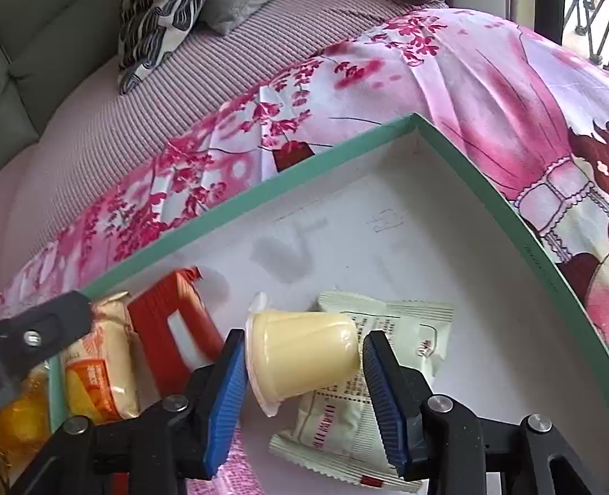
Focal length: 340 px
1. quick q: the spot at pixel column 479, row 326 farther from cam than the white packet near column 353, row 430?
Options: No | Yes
Yes
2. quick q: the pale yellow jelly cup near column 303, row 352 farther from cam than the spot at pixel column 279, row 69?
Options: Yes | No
No
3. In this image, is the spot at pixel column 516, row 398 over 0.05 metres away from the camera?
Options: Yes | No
Yes
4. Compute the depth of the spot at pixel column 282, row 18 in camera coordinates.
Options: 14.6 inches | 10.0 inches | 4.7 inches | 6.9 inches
14.6 inches
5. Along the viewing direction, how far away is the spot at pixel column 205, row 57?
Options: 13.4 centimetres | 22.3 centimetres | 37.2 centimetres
37.2 centimetres
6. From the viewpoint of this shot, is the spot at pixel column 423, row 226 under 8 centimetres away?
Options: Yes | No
No
